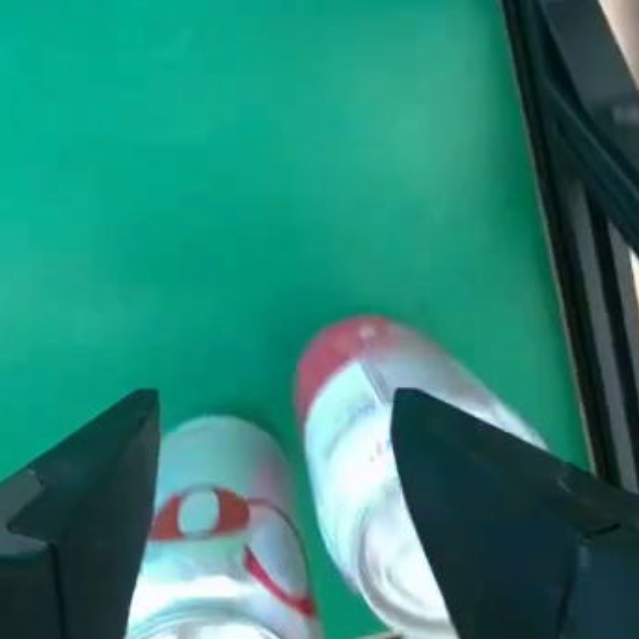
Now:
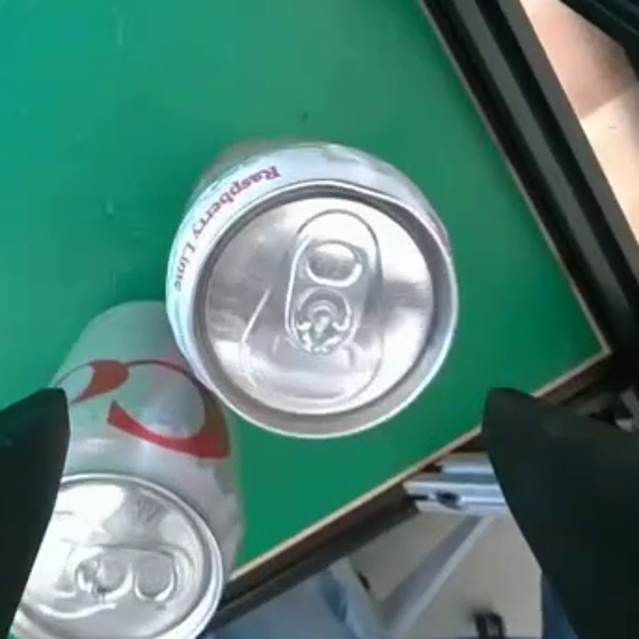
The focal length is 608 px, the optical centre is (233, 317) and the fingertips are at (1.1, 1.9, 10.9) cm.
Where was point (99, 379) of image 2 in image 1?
[225, 513]
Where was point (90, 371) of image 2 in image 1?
[215, 500]
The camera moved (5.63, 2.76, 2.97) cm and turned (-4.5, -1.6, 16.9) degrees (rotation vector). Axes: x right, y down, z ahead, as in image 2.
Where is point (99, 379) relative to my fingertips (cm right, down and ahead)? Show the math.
Same point in image 1: (225, 513)
Lens distortion: small
With the camera's turn undone = (225, 513) rotated by (4.5, 1.6, -16.9) degrees = (291, 454)
Shift in x = 291 - 99 = 192 px
Pixels from centre = 291 - 233 = 58 px
Depth = (focal length * move right - pixels from centre * move ahead) / shift = (608 * 5.63 - 58 * 2.97) / 192 = (3423.04 - 172.26) / 192 = 3250.78 / 192 = 16.9 cm
Right of the camera = (x - centre x) * depth / focal length = (99 - 233) * 16.9 / 608 = -3.7 cm
Down from the camera = (y - centre y) * depth / focal length = (379 - 317) * 16.9 / 608 = 1.7 cm
From the fingertips = (right, down, depth) - fingertips = (-3.7, 1.7, 16.9) - (1.1, 1.9, 10.9) = (-4.8, -0.2, 6.0) cm
Is that point where the fingertips would close? no
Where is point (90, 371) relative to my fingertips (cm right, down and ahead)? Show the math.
Same point in image 1: (215, 500)
Lens distortion: small
With the camera's turn undone = (215, 500) rotated by (4.5, 1.6, -16.9) degrees = (278, 445)
Shift in x = 278 - 90 = 188 px
Pixels from centre = 278 - 233 = 45 px
Depth = (focal length * move right - pixels from centre * move ahead) / shift = (608 * 5.63 - 45 * 2.97) / 188 = (3423.04 - 133.65) / 188 = 3289.39 / 188 = 17.5 cm
Right of the camera = (x - centre x) * depth / focal length = (90 - 233) * 17.5 / 608 = -4.1 cm
Down from the camera = (y - centre y) * depth / focal length = (371 - 317) * 17.5 / 608 = 1.6 cm
From the fingertips = (right, down, depth) - fingertips = (-4.1, 1.6, 17.5) - (1.1, 1.9, 10.9) = (-5.2, -0.3, 6.6) cm
Is that point where the fingertips would close? no
